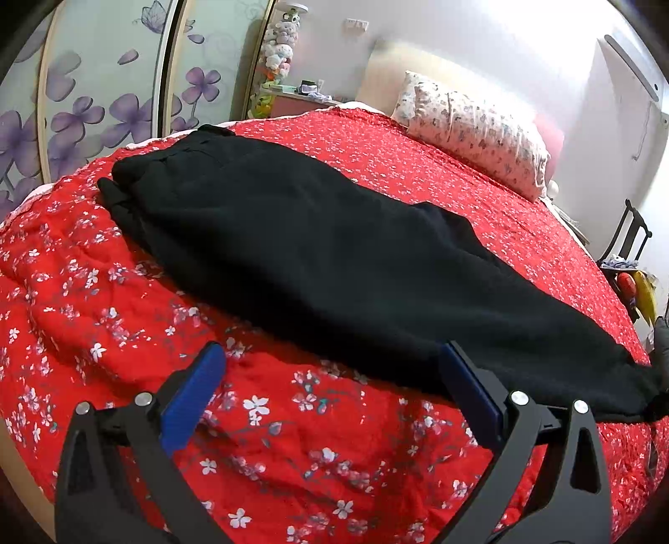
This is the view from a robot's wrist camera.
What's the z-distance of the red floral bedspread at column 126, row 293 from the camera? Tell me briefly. Roughly 11.0 cm from the viewpoint.
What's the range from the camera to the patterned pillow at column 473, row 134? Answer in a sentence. The patterned pillow at column 473, row 134 sits about 84.7 cm away.
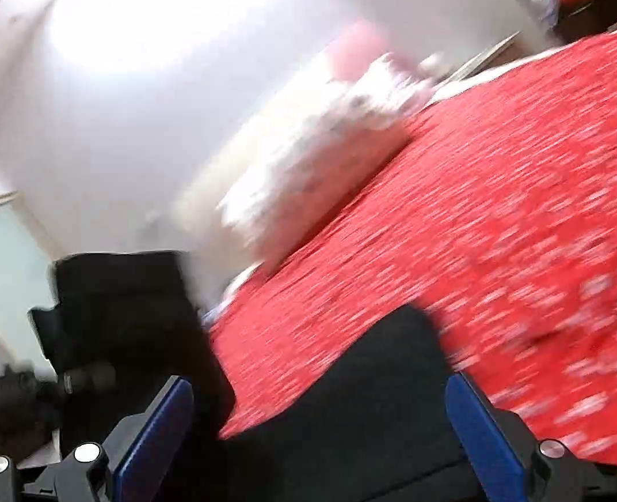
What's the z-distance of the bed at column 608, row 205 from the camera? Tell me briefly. Roughly 18.5 cm from the viewpoint.
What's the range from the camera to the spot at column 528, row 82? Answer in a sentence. The spot at column 528, row 82 sits about 55.8 cm away.
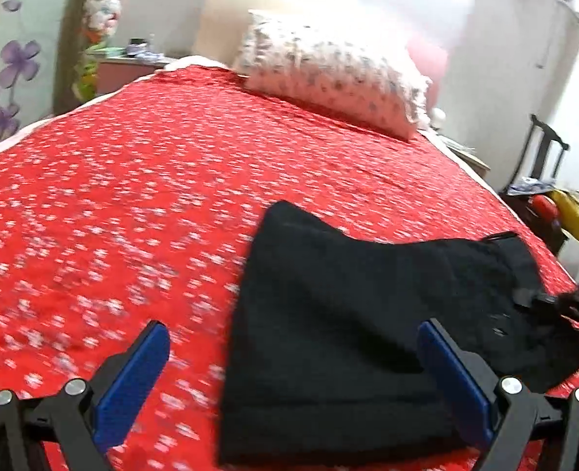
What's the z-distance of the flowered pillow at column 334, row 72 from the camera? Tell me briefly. Roughly 96.9 cm from the viewpoint.
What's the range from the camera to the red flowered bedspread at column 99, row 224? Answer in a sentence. The red flowered bedspread at column 99, row 224 sits about 27.3 cm away.
